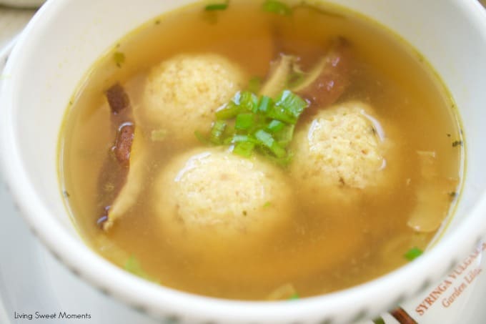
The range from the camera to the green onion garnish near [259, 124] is 22.8 cm.
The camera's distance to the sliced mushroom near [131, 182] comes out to 21.6 cm.
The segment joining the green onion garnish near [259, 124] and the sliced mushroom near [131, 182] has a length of 4.6 cm.
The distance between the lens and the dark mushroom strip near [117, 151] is 22.1 cm.
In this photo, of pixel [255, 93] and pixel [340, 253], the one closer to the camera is pixel [340, 253].
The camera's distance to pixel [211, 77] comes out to 22.8 cm.
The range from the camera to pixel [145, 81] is 23.7 cm.
